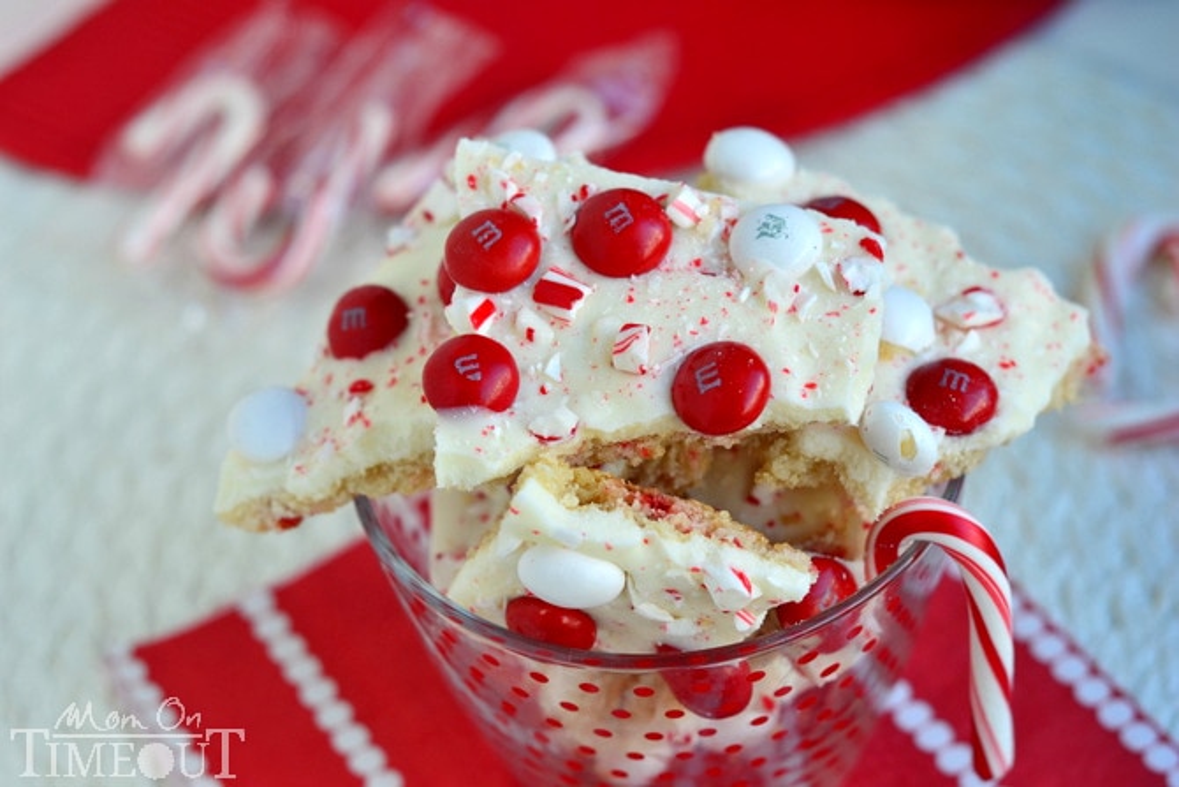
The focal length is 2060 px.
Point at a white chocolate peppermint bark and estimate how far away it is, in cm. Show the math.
Location: (650, 314)
Opposite edges: (446, 314), (878, 317)
Apparent size = √((878 - 446)² + (317 - 314)²) = 432 px
Actual size ≈ 5.6 cm
Distance = focal length × actual size / apparent size = 2060 × 5.6 / 432 = 26.7 cm
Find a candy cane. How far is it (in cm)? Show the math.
Location: (310, 206)
Opposite edges: (215, 280), (395, 118)
Apparent size = √((395 - 215)² + (280 - 118)²) = 242 px
Actual size ≈ 5.1 cm
Distance = focal length × actual size / apparent size = 2060 × 5.1 / 242 = 43.4 cm
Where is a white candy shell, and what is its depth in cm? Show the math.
Location: (569, 576)
Opposite edges: (516, 566), (622, 588)
Apparent size = √((622 - 516)² + (588 - 566)²) = 108 px
Actual size ≈ 1.3 cm
Distance = focal length × actual size / apparent size = 2060 × 1.3 / 108 = 24.8 cm
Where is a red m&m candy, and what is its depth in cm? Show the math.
Location: (622, 233)
Opposite edges: (571, 235), (671, 231)
Apparent size = √((671 - 571)² + (235 - 231)²) = 100 px
Actual size ≈ 1.3 cm
Distance = focal length × actual size / apparent size = 2060 × 1.3 / 100 = 26.8 cm
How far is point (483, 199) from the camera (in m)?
0.280
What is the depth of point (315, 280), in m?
0.431
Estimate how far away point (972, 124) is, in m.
0.453
